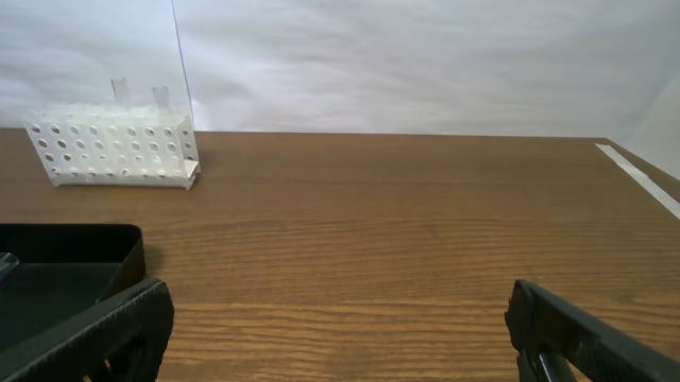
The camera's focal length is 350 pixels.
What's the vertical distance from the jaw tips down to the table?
About 6.7in
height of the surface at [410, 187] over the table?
About 0.0in
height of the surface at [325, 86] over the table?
About 3.3in
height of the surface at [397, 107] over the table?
About 2.0in
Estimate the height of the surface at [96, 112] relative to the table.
About 3.5in
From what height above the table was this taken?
About 9.7in
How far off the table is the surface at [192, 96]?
About 2.4in
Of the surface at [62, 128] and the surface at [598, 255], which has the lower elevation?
The surface at [598, 255]
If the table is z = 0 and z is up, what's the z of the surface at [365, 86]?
About 3.4in
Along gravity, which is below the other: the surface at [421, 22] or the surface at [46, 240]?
The surface at [46, 240]
